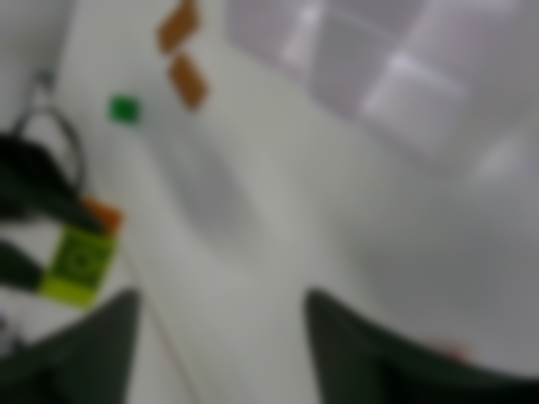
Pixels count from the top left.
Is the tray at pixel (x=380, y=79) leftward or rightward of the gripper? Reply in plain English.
Pretty sure it's right.
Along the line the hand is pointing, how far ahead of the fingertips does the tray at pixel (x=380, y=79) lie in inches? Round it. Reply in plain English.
About 7 inches.
